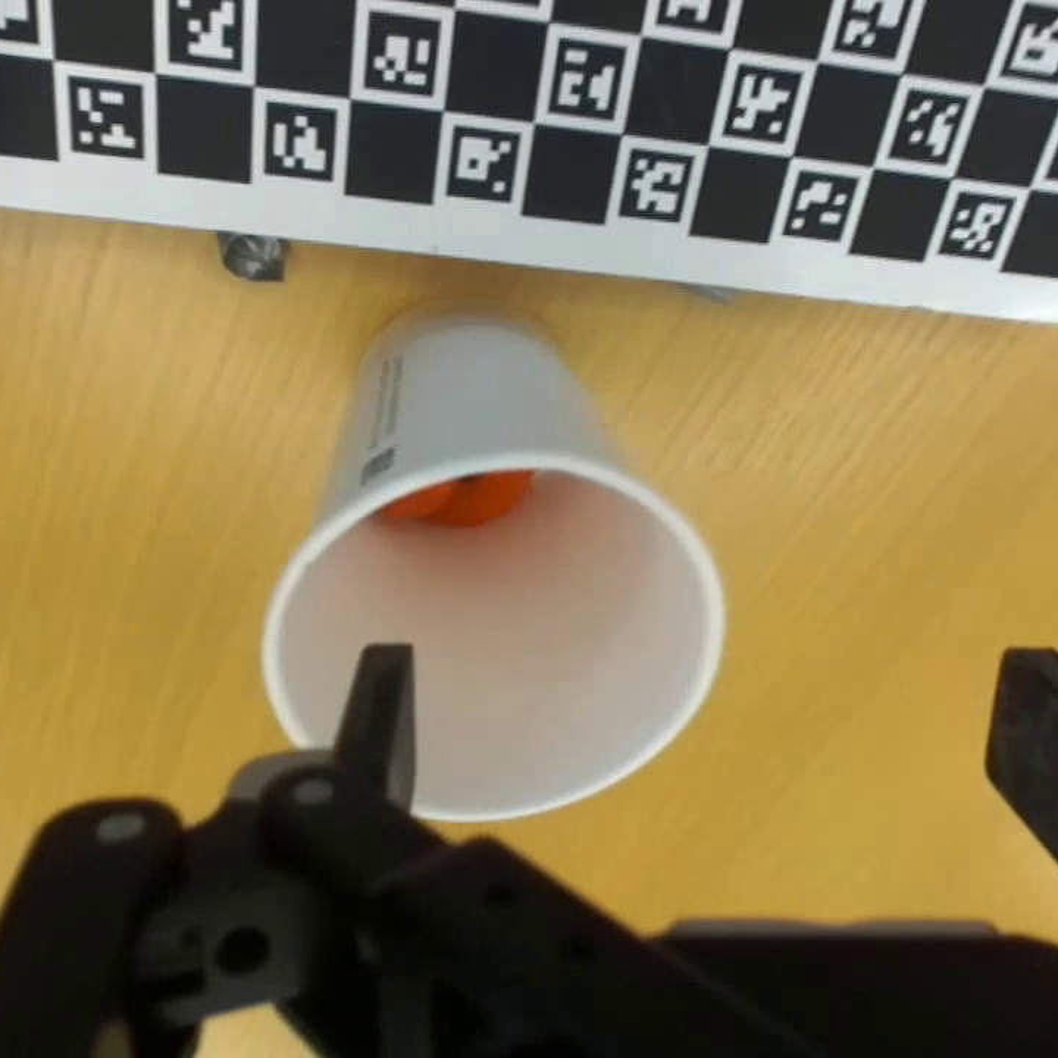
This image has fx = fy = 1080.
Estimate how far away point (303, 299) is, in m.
0.27
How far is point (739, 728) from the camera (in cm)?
37.8
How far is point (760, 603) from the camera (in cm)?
34.6
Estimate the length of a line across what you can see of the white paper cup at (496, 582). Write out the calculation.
Real size ≈ 8.1 cm
Opposite edges: (319, 512), (716, 669)
Size in pixels = √((716 − 319)² + (669 − 512)²) = 427 px
